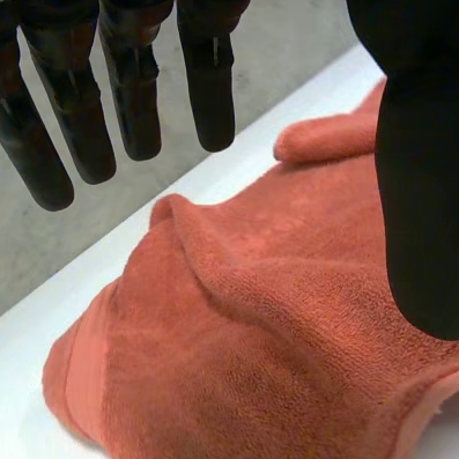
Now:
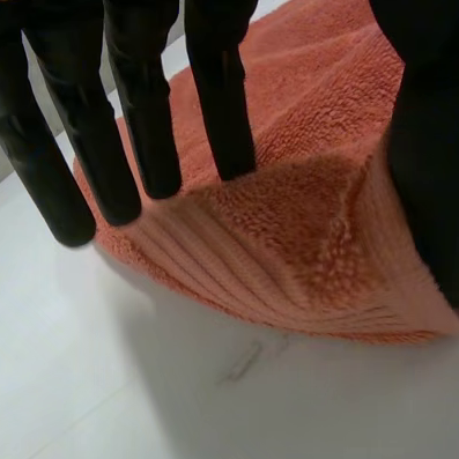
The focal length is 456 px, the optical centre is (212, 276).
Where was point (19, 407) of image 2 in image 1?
out of view
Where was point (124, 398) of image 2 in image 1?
out of view
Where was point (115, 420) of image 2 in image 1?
out of view
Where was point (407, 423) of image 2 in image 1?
out of view
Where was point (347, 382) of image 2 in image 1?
out of view
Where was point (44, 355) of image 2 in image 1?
out of view
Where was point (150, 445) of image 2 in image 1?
out of view
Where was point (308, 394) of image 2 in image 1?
out of view
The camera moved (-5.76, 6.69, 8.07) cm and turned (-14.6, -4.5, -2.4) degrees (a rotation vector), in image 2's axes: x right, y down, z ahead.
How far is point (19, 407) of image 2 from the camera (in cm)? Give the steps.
In image 1: out of view, so can't triangulate
Depth by eye ≈ 19.6 cm
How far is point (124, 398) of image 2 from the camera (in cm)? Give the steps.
In image 1: out of view, so can't triangulate
Depth by eye ≈ 16.3 cm
